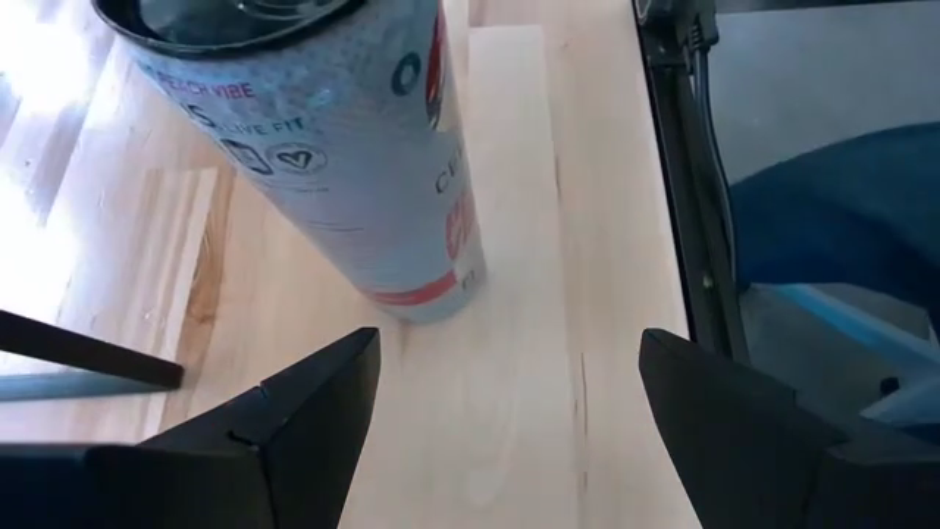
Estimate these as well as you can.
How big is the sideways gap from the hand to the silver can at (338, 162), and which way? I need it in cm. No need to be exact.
Left: 4 cm.
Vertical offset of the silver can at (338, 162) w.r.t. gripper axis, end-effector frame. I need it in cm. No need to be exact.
Up: 4 cm.
